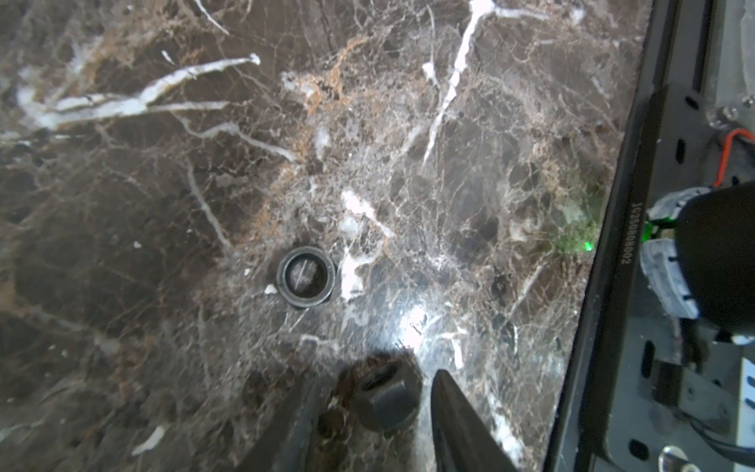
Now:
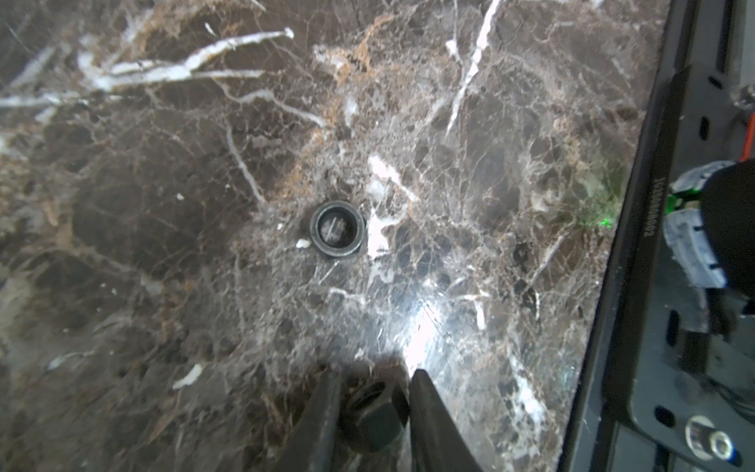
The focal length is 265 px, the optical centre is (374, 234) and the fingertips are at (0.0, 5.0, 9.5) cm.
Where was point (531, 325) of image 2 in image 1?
[509, 360]
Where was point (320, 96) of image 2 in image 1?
[289, 128]
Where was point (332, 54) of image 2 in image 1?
[301, 82]
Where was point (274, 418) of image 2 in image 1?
out of view
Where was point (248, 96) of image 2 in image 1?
[211, 131]
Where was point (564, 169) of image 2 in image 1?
[543, 196]
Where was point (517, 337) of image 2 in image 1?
[495, 373]
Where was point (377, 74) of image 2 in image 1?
[350, 101]
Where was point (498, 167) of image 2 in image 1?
[476, 197]
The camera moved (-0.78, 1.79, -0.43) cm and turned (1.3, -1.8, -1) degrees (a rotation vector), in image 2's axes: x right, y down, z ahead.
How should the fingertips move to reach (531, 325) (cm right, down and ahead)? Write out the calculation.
Same point in image 1: (509, 360)
Lens distortion: small
Corrected for the turn = (509, 360) rotated by (-1.3, 1.8, 1) degrees = (519, 372)
Shift in y = 372 - 325 = 47 px
Pixels from centre = 372 - 234 = 138 px
Depth = (focal length * move down - pixels from centre * move ahead) / shift = (265 * 1.79 - 138 * (-0.43)) / 47 = (474.35 - (-59.34)) / 47 = 533.69 / 47 = 11.4 cm
Right of the camera: about 6.8 cm
Down from the camera: about 3.6 cm
From the fingertips = (right, down, depth) - fingertips = (6.8, 3.6, 11.4) - (0.0, 5.0, 9.5) = (6.8, -1.4, 1.9) cm
Is that point where the fingertips would close? no
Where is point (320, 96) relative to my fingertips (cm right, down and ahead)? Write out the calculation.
Same point in image 1: (289, 128)
Lens distortion: small
Corrected for the turn = (289, 128) rotated by (-1.3, 1.8, 1) degrees = (301, 134)
Shift in y = 134 - 96 = 38 px
Pixels from centre = 134 - 234 = -100 px
Depth = (focal length * move down - pixels from centre * move ahead) / shift = (265 * 1.79 - (-100) * (-0.43)) / 38 = (474.35 - 43) / 38 = 431.35 / 38 = 11.4 cm
Right of the camera: about -2.3 cm
Down from the camera: about -5.5 cm
From the fingertips = (right, down, depth) - fingertips = (-2.3, -5.5, 11.4) - (0.0, 5.0, 9.5) = (-2.3, -10.5, 1.9) cm
Is that point where the fingertips would close? no
